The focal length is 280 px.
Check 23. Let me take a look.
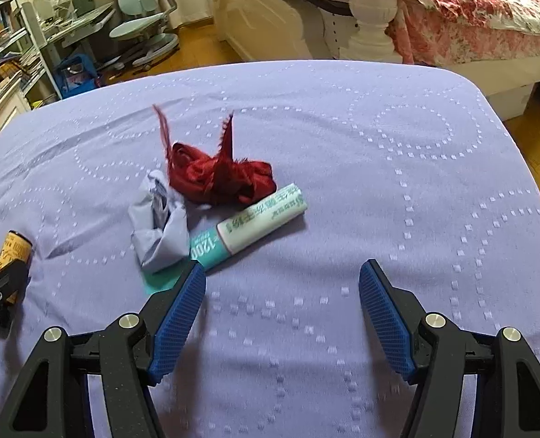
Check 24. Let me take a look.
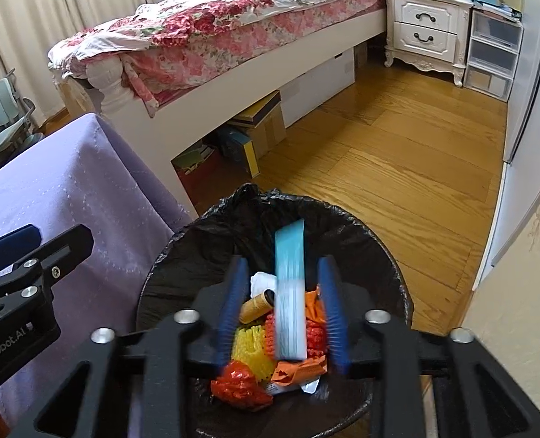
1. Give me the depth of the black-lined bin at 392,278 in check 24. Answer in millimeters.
About 243 mm
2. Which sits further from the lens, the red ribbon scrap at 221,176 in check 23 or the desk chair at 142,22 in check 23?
The desk chair
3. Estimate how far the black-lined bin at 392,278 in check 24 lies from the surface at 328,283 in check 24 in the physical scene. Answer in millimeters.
About 167 mm
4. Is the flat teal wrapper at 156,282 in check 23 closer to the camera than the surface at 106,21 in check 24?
Yes
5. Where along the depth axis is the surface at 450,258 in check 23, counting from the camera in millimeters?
About 117 mm
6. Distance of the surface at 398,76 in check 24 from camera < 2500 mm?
Yes
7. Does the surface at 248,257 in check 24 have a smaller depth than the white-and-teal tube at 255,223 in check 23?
No
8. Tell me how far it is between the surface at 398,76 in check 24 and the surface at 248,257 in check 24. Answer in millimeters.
About 1652 mm
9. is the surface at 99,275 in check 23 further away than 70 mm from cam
Yes
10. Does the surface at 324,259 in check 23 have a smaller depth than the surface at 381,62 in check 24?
Yes
